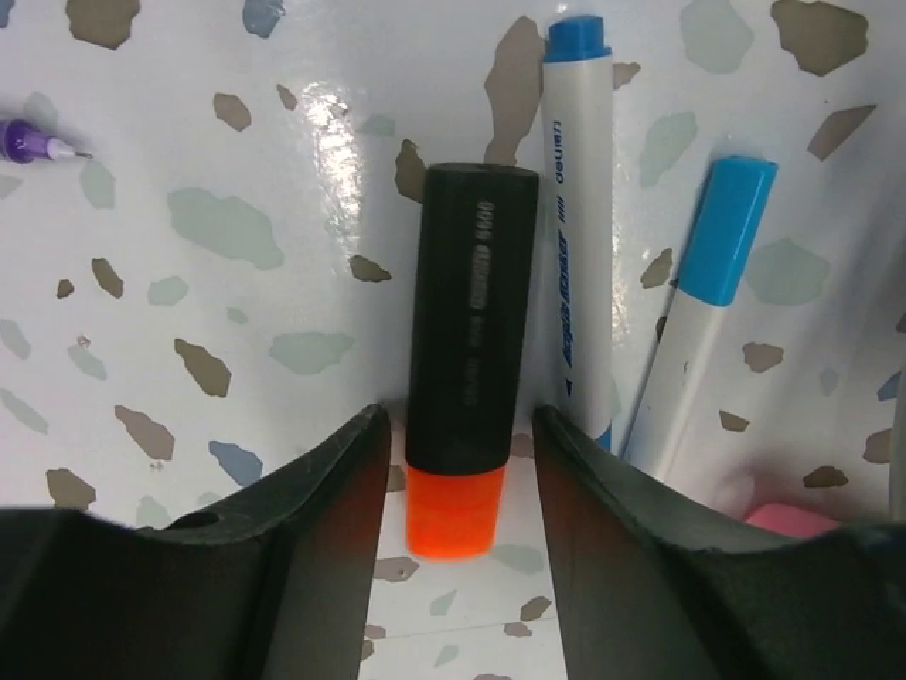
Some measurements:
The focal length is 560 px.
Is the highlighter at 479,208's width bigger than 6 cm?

no

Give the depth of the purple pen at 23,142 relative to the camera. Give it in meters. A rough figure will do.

0.11 m

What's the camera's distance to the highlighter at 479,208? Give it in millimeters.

111 mm

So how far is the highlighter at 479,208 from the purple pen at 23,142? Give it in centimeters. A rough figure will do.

10 cm

